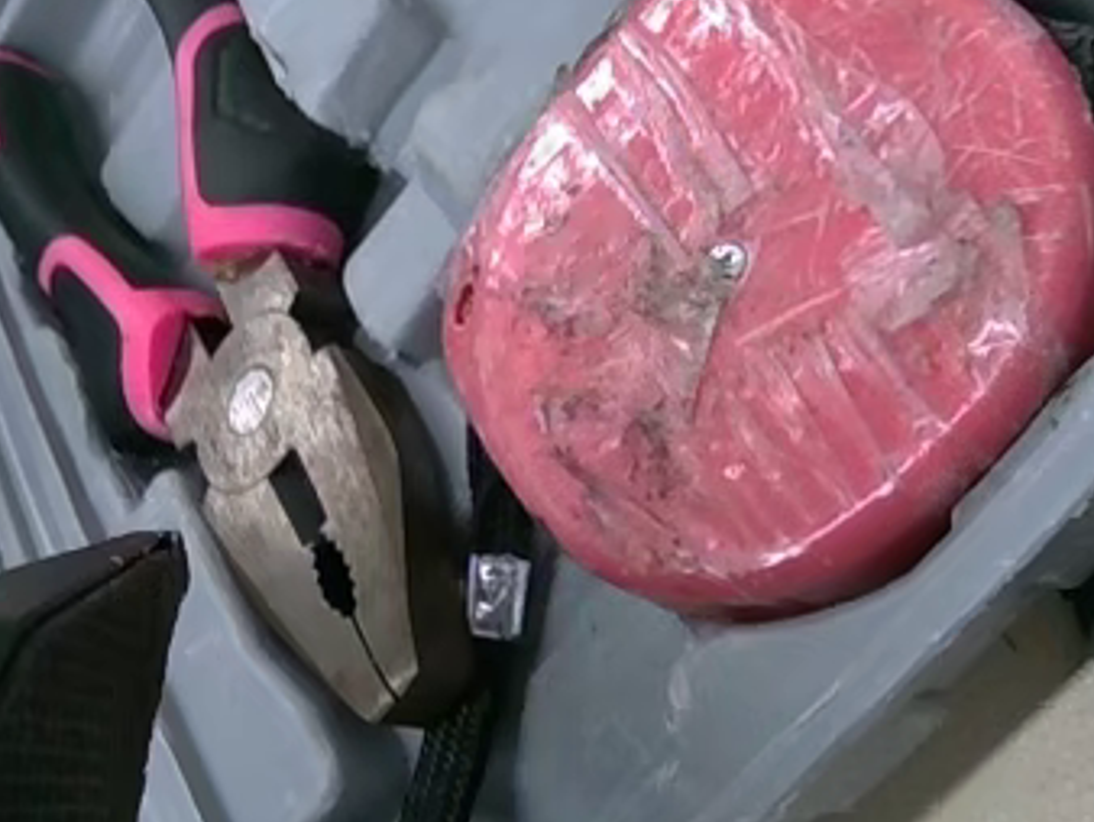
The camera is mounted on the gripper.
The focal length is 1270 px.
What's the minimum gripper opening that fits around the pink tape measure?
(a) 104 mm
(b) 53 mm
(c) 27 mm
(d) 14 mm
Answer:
b
